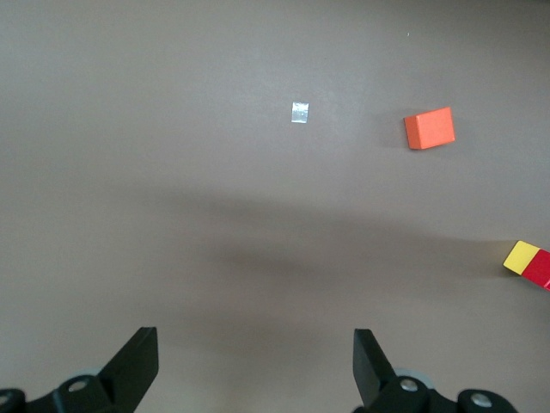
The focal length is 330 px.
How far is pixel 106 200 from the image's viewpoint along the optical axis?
1.793 feet

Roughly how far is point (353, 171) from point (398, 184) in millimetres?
76

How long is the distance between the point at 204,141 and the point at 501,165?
0.475m

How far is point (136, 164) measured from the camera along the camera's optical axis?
0.535 m

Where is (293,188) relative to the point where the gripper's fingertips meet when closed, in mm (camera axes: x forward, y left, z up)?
(374, -36, 98)

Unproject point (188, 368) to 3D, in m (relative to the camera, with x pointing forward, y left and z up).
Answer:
(0.605, 0.163, -0.289)

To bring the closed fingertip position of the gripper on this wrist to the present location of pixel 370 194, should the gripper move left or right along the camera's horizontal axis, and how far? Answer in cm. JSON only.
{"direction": "right", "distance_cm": 16.1}

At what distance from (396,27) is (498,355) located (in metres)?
0.584

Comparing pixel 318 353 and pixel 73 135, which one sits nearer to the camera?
pixel 73 135

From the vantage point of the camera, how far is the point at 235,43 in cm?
49.8

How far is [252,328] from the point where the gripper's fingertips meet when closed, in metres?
0.449

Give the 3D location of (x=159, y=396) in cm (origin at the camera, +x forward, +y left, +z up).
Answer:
(61.7, 22.1, -34.7)

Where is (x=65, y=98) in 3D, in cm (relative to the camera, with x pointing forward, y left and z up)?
(51.6, 33.1, 17.5)

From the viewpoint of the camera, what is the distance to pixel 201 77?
508 mm

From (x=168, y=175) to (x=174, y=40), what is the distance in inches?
8.06

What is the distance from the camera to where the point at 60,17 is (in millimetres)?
493

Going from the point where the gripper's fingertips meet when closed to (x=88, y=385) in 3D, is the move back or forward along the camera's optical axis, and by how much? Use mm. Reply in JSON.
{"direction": "back", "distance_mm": 61}

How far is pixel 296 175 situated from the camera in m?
0.535

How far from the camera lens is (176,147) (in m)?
0.529

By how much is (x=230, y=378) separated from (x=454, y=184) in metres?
0.515

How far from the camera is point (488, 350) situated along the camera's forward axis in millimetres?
589

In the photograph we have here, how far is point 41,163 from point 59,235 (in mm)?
122

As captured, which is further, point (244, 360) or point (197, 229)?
point (244, 360)

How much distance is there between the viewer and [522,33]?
49.0 centimetres
